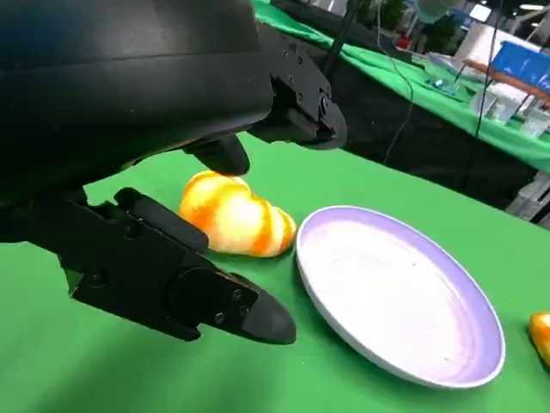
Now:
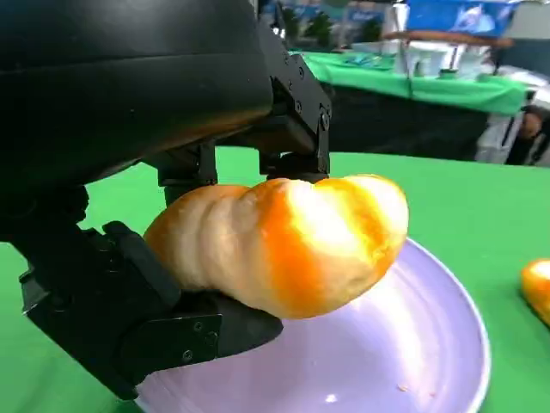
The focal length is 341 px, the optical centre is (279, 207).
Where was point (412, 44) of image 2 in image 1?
[495, 88]
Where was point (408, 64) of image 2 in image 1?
[484, 105]
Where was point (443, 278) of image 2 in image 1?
[484, 306]
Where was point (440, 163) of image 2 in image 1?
[488, 211]
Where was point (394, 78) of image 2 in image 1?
[467, 114]
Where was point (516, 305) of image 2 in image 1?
[522, 337]
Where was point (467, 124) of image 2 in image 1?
[516, 173]
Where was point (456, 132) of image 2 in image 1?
[503, 177]
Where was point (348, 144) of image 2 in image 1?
[405, 159]
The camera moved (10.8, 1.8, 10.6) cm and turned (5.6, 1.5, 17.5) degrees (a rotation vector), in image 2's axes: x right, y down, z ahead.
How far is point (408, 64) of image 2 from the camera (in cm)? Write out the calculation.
In image 1: (484, 105)
Lens distortion: small
Without the rotation = (484, 105) rotated by (-5.6, -1.5, -17.5) degrees = (433, 89)
Parallax in x = 433 - 408 = 25 px
Pixels from centre = 433 - 279 = 154 px
Depth = (focal length * move right - pixels from centre * move ahead) / parallax = (341 * 10.8 - 154 * 10.6) / 25 = (3682.8 - 1632.4) / 25 = 2050.4 / 25 = 82.0 cm
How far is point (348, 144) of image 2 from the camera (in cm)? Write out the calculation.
In image 1: (405, 159)
Lens distortion: small
Without the rotation = (405, 159) rotated by (-5.6, -1.5, -17.5) degrees = (379, 159)
Parallax in x = 379 - 348 = 31 px
Pixels from centre = 379 - 279 = 100 px
Depth = (focal length * move right - pixels from centre * move ahead) / parallax = (341 * 10.8 - 100 * 10.6) / 31 = (3682.8 - 1060) / 31 = 2622.8 / 31 = 84.6 cm
